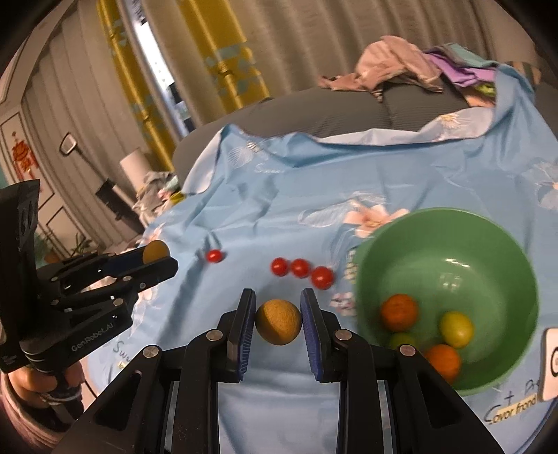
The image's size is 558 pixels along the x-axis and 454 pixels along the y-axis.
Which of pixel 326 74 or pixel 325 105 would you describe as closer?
pixel 325 105

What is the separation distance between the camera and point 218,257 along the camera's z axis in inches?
15.53

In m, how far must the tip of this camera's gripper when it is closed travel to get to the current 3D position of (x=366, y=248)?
0.12

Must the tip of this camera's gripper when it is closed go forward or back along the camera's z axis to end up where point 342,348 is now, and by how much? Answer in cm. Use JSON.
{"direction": "back", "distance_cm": 5.8}

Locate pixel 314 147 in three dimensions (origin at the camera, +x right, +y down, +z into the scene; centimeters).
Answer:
(10.0, -25.0, 54.8)

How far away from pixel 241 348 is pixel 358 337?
0.152ft

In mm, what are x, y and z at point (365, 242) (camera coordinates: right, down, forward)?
(94, 4, 216)

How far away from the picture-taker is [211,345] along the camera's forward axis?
0.07 m

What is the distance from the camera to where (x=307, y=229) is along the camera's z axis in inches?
14.28

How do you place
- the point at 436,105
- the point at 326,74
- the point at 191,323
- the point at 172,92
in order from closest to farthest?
the point at 191,323 < the point at 436,105 < the point at 326,74 < the point at 172,92

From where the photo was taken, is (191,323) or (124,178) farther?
(124,178)

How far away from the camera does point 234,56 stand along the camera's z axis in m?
0.74

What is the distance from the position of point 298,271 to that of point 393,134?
43.9cm

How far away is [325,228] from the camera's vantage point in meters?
0.35

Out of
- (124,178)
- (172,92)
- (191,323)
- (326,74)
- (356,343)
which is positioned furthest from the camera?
(124,178)

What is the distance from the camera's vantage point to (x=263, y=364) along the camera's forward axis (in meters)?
0.22

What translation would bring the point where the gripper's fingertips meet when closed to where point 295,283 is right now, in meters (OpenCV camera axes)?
(0.024, 0.027, 0.175)

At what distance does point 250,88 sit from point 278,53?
0.23m

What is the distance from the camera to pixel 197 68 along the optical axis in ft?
2.58

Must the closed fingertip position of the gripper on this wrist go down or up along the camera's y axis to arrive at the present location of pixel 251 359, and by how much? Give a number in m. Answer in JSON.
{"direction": "down", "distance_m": 0.111}

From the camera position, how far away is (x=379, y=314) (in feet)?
0.68

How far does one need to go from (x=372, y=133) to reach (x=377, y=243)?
423mm

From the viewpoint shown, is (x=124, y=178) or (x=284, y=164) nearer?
(x=284, y=164)

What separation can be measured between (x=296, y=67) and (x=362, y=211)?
864 millimetres

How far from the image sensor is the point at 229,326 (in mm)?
87

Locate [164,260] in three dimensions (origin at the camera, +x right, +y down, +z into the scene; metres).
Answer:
(-0.089, 0.016, 0.151)

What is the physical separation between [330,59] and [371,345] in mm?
1077
